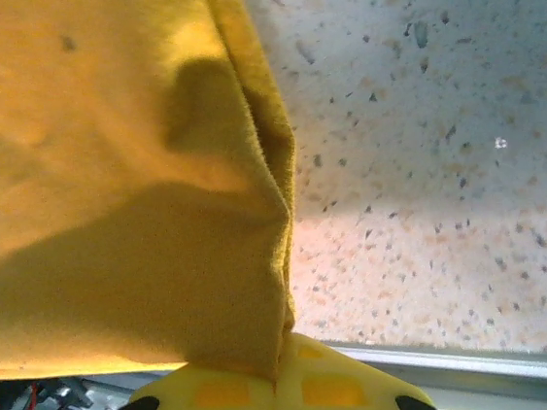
Question: Depth check: is the spot at pixel (176, 147) in front of the spot at pixel (505, 123) from the camera's point of view? Yes or no?
Answer: No

Question: distance camera the spot at pixel (425, 174)
Answer: ~9.8 cm

Question: How far from the spot at pixel (31, 109) is the spot at pixel (121, 126)?
Answer: ~3.4 cm

Question: Checking: how far is the spot at pixel (499, 255) from the spot at pixel (425, 174)?
Answer: ~3.1 cm

